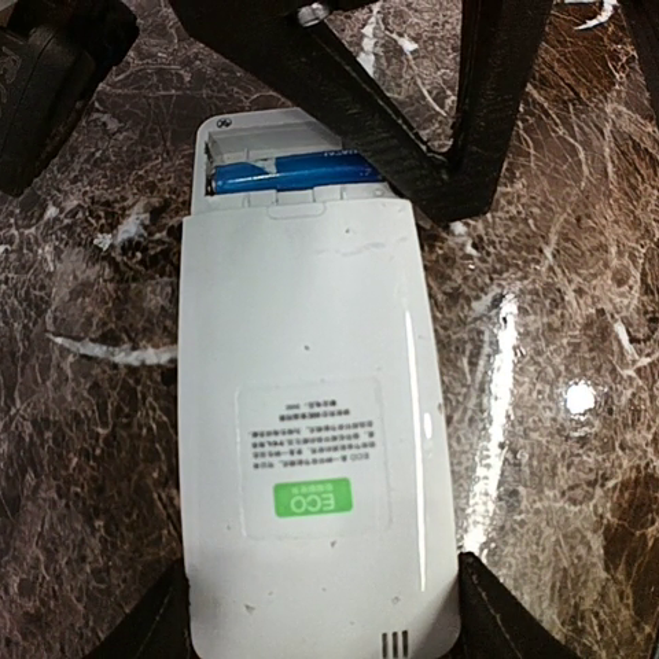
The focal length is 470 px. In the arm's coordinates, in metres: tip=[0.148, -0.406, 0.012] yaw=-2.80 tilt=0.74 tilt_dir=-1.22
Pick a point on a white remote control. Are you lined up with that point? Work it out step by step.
White remote control: at (306, 413)
Spot straight below the gripper: (326, 580)
Error right in the image ~ -0.003 m
Error up in the image ~ 0.036 m
Image right, in the arm's axes = (cos(yaw), sin(yaw)) = (cos(-2.80), sin(-2.80)) = (-0.942, -0.335)
Image up, in the arm's axes = (-sin(yaw), cos(yaw)) = (0.335, -0.942)
Move = error right * image right + error up * image up = -0.003 * (-0.942, -0.335) + 0.036 * (0.335, -0.942) = (0.015, -0.033) m
New position = tip + move = (0.148, -0.406) + (0.015, -0.033) = (0.163, -0.439) m
Length of the move = sqrt(0.015**2 + (-0.033)**2) = 0.036 m
Lined up (within 0.02 m)? 0.036 >= 0.02, so no
